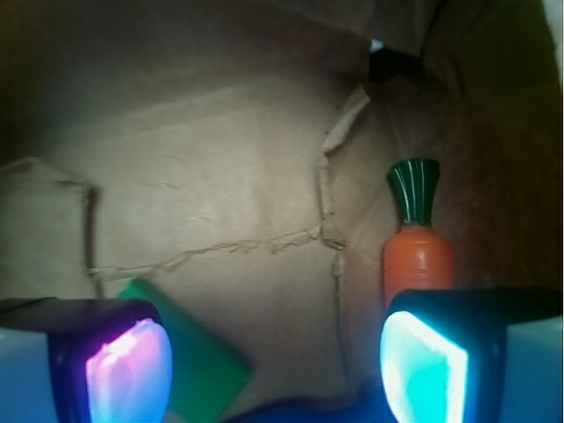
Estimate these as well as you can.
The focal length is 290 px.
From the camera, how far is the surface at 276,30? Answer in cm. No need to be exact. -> 13
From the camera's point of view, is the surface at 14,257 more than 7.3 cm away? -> Yes
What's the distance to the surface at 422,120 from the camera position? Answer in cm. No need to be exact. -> 14
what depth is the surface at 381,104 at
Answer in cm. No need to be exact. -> 14
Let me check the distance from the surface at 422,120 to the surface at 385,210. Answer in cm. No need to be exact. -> 5
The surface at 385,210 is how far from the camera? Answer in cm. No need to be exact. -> 14
